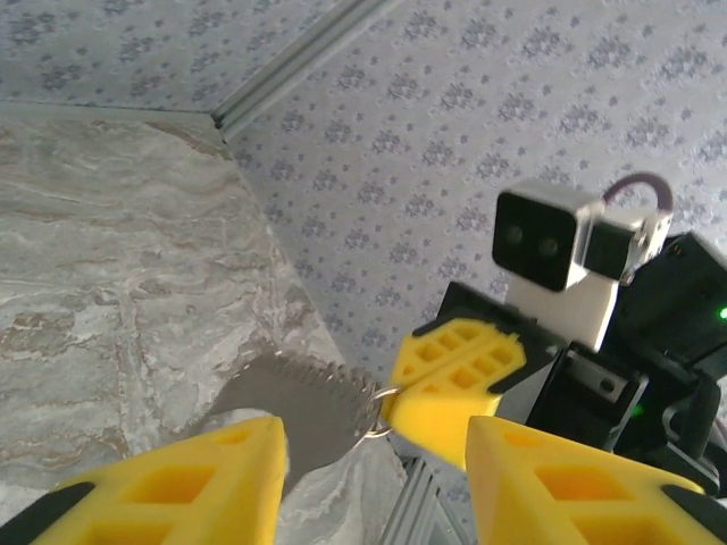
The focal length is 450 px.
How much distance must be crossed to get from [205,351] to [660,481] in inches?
21.52

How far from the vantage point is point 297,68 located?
72.0cm

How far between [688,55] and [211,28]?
59.5 centimetres

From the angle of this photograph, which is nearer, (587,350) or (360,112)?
(587,350)

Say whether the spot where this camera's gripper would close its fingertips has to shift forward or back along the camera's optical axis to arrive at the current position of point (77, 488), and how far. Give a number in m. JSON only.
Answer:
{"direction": "back", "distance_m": 0.029}

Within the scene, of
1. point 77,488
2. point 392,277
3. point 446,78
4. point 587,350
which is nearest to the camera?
point 77,488

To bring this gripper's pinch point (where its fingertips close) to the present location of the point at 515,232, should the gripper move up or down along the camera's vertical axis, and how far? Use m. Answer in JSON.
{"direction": "up", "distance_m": 0.054}

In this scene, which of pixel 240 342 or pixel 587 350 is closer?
pixel 587 350

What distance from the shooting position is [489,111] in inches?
25.60

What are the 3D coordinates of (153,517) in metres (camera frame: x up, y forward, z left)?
(-0.033, 0.059, 0.029)

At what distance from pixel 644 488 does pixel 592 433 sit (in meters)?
0.15

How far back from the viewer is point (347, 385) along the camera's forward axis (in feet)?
0.55

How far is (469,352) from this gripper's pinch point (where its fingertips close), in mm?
103

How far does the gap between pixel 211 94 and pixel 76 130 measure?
0.25m

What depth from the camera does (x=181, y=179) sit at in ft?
2.07

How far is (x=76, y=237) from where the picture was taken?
471 mm

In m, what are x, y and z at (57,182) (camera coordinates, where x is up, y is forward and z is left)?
(0.099, 0.479, 0.338)

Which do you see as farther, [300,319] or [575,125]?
[300,319]

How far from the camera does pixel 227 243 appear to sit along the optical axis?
0.66 meters

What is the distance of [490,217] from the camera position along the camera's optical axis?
693mm

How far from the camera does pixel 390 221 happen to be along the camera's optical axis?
75.6cm

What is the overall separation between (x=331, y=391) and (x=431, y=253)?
0.59 meters

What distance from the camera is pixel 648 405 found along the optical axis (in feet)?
0.85

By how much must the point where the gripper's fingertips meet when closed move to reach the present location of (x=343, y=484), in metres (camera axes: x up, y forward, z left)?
(-0.275, 0.560, 0.039)

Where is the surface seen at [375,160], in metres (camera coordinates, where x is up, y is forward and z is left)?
(0.186, 0.735, -0.011)

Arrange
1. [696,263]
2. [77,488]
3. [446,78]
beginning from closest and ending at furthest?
[77,488] → [696,263] → [446,78]

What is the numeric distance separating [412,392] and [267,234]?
2.020 ft
